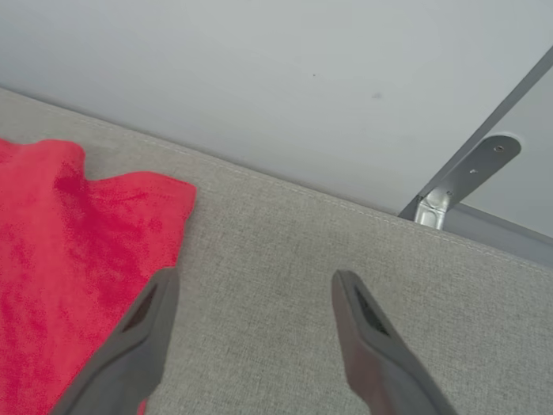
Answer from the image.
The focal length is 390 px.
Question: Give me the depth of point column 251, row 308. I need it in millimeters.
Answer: Roughly 251 millimeters from the viewpoint.

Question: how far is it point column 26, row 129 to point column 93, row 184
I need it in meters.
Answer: Around 0.075 meters.

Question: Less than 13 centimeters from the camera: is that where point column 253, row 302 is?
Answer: no

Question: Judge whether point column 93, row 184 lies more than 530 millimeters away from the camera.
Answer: no

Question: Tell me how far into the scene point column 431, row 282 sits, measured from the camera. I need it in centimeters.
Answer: About 28.4 centimeters from the camera.

